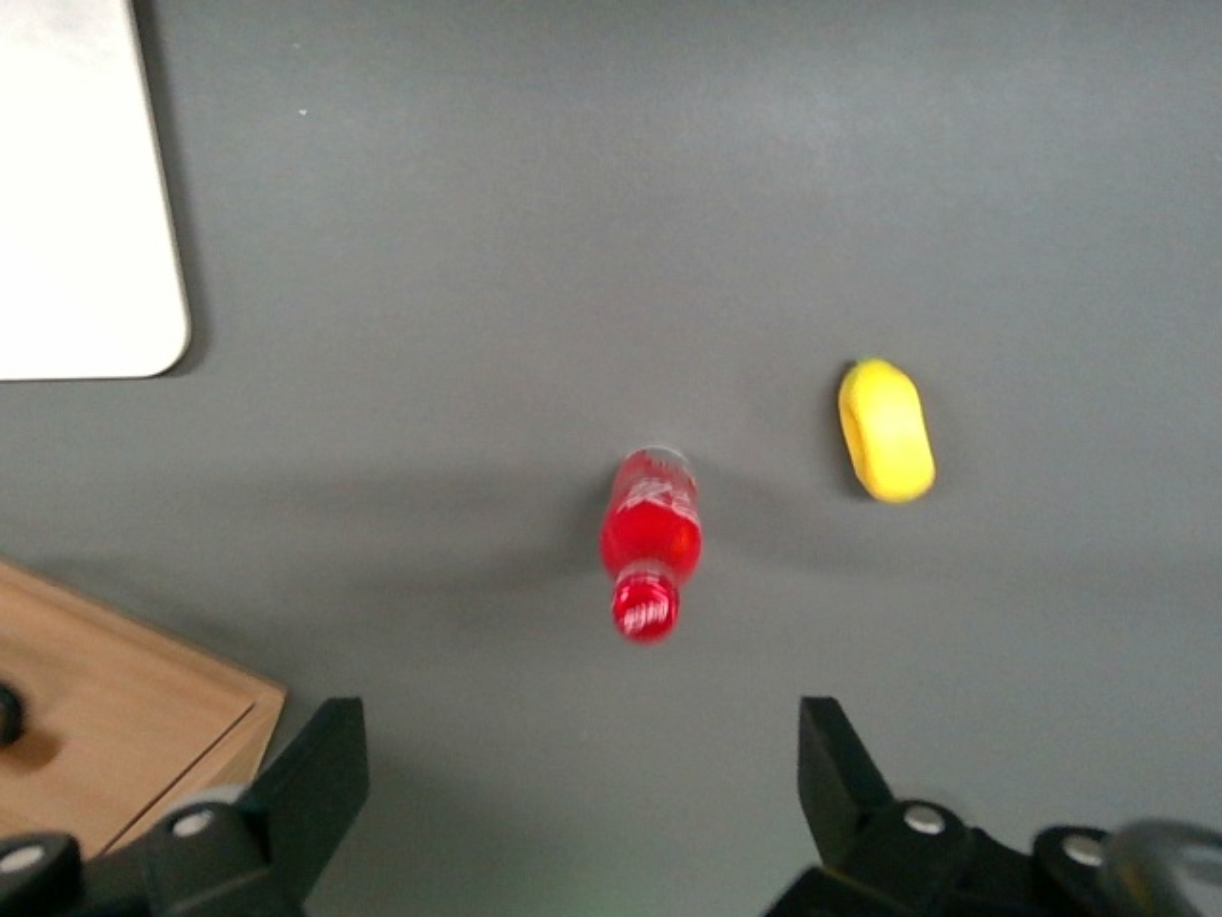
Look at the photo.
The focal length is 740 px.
From the lens, the tray is about 44 centimetres away.
At its longest, the lemon measures roughly 8 centimetres.
The estimated width of the lemon is 5 centimetres.
Between the standing coke bottle and the lemon, the lens is nearest to the standing coke bottle.
